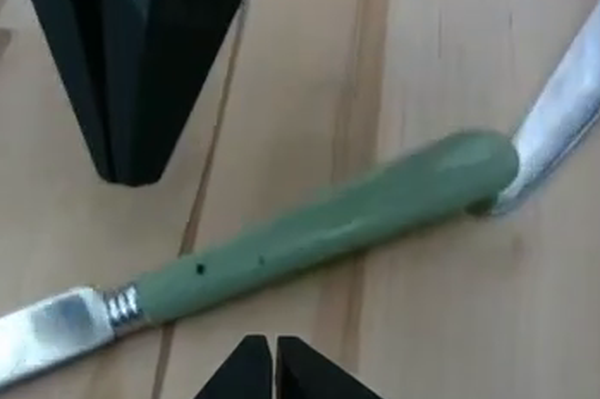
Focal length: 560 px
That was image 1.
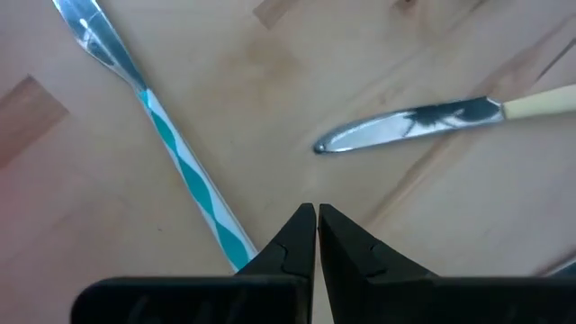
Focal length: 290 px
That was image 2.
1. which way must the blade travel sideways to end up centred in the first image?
Right
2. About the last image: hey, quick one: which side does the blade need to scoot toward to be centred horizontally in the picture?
Left
